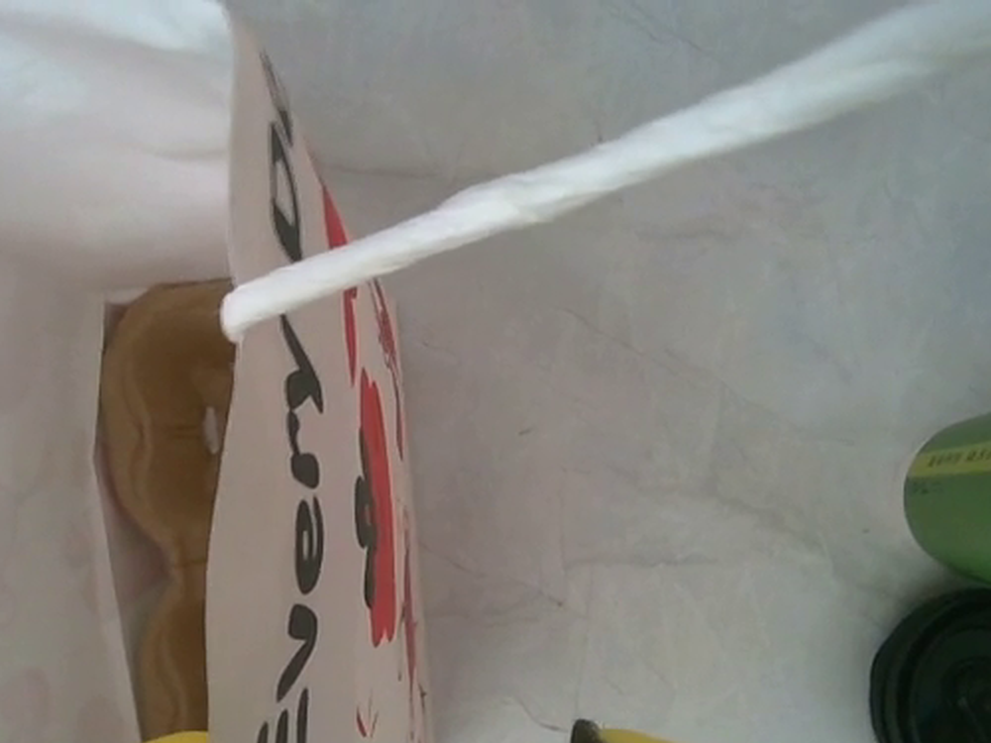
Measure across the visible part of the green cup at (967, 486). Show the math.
True size ≈ 5.8 cm
Edge pixels: (967, 421), (967, 575)
Size in pixels = 575 - 421 = 154 px
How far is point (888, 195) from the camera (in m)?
0.329
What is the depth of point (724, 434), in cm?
33.4
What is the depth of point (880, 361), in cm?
32.8
